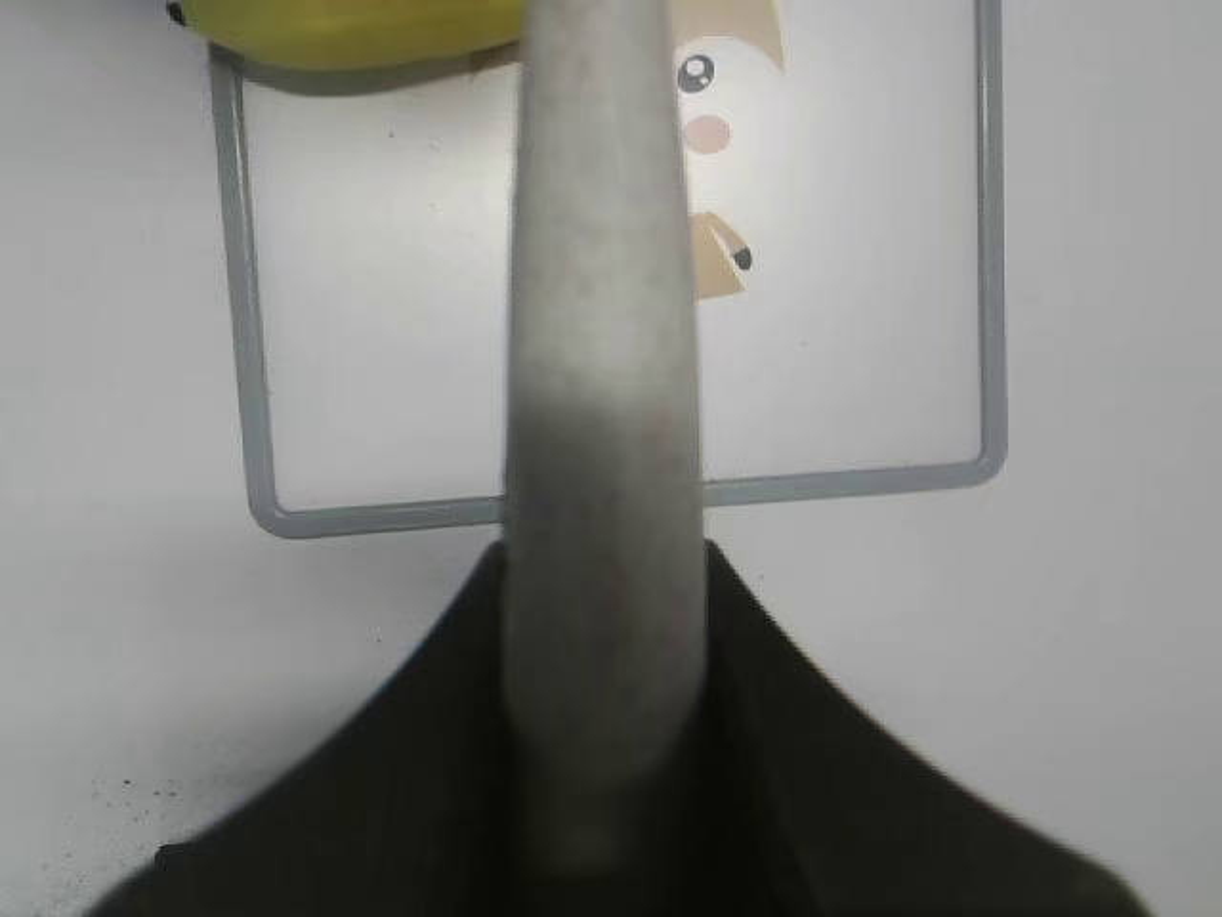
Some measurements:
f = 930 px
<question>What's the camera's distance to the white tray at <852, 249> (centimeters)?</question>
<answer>26.8 centimetres.</answer>
